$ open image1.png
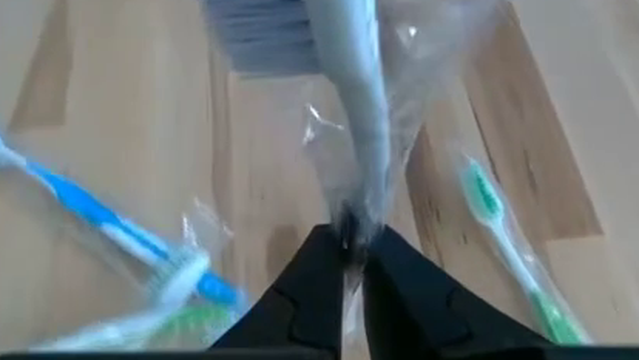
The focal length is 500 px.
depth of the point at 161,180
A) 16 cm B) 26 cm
B
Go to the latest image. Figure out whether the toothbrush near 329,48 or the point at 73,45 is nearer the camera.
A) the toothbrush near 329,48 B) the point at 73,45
A
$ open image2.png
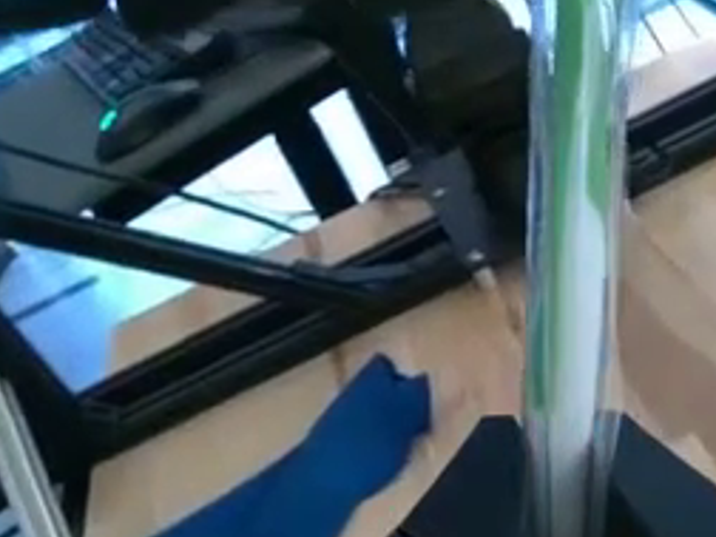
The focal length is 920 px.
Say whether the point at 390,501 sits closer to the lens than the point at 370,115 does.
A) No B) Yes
B
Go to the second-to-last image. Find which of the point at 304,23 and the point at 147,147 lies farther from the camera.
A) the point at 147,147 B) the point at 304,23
A
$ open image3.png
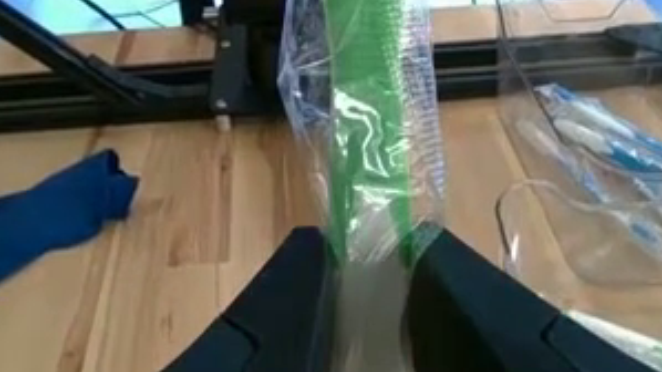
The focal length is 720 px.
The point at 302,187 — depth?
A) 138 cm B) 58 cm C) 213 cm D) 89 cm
B
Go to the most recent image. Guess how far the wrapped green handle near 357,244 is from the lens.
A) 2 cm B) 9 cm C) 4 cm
B
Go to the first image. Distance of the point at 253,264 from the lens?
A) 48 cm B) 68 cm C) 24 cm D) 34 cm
C
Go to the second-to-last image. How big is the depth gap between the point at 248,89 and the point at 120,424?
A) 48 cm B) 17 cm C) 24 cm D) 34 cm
D
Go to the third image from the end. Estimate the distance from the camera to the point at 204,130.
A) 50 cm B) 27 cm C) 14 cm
B
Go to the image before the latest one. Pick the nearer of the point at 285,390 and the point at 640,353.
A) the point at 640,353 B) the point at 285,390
A
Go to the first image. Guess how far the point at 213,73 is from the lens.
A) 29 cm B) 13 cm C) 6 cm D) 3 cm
A
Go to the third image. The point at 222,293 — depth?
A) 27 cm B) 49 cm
B
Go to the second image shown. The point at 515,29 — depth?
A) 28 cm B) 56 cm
B
